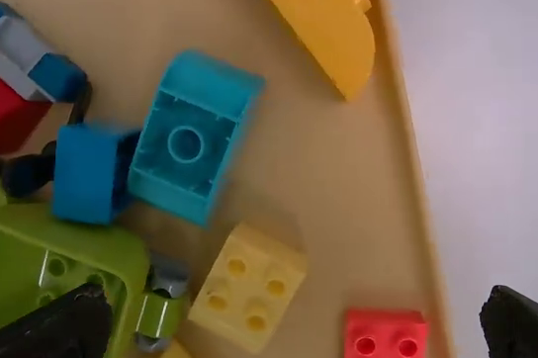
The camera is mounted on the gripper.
**When the blue block at (90,172) is moved to the teal block at (192,129), does it go right or left in the photo?**
right

**Up or down: where is the pale block at (248,289) in the image relative to the blue block at (90,172)?**
down

**Is the teal block at (192,129) narrow enough relative to a 1 cm gripper opening?**
no

**If the robot picked up the pale block at (248,289), would it need to carry it left or right to reach the blue block at (90,172)?**
left

